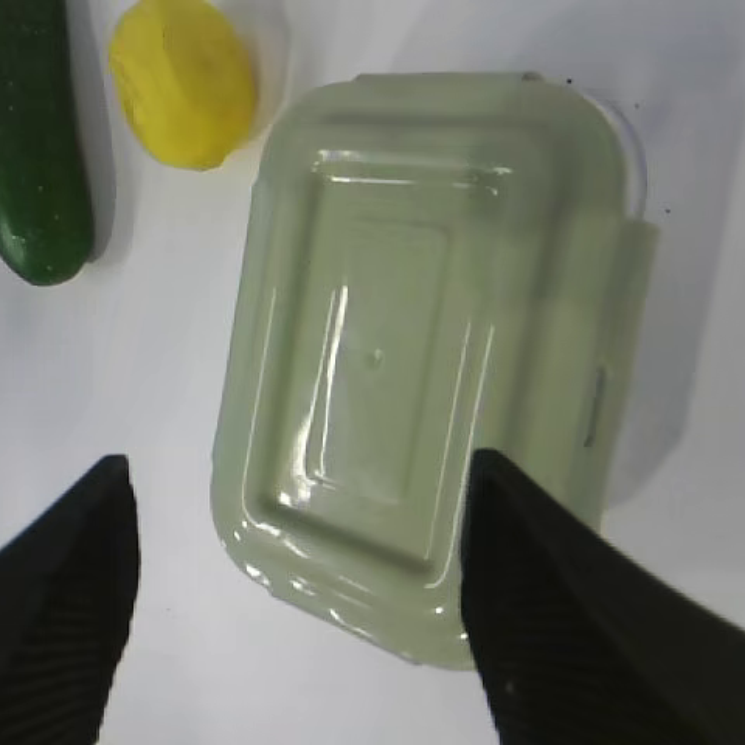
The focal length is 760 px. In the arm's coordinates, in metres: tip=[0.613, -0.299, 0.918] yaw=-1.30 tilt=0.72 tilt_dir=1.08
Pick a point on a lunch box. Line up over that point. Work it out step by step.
Lunch box: pixel (422, 365)
Spot straight below the gripper: (522, 439)
Error right in the image ≈ -0.008 m
Error up in the image ≈ 0.023 m
Image right, in the arm's axes = (cos(yaw), sin(yaw)) = (cos(-1.30), sin(-1.30)) = (0.267, -0.964)
Image up, in the arm's axes = (-sin(yaw), cos(yaw)) = (0.964, 0.267)
Move = error right · image right + error up · image up = -0.008 · (0.267, -0.964) + 0.023 · (0.964, 0.267) = (0.020, 0.014) m
Goal = tip + move = (0.613, -0.299) + (0.020, 0.014) = (0.633, -0.285) m
Distance to move = √(0.020² + 0.014²) = 0.024 m
Lined up before moving (within 0.02 m)? 0.024 ≥ 0.02, so no
